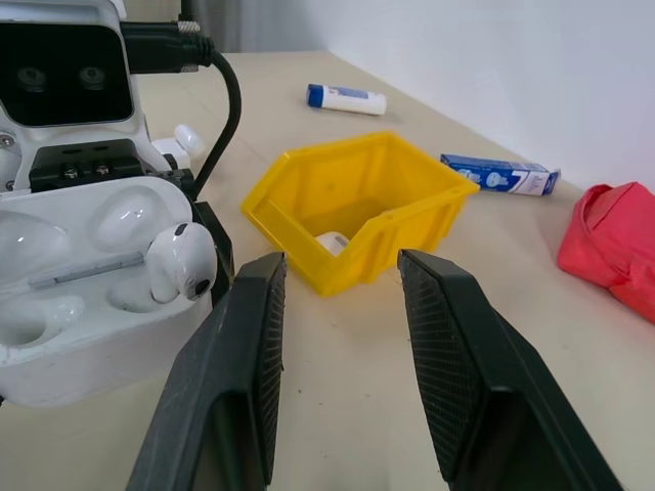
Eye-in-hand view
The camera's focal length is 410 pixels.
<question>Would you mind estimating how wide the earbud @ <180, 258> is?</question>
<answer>~1.7cm</answer>
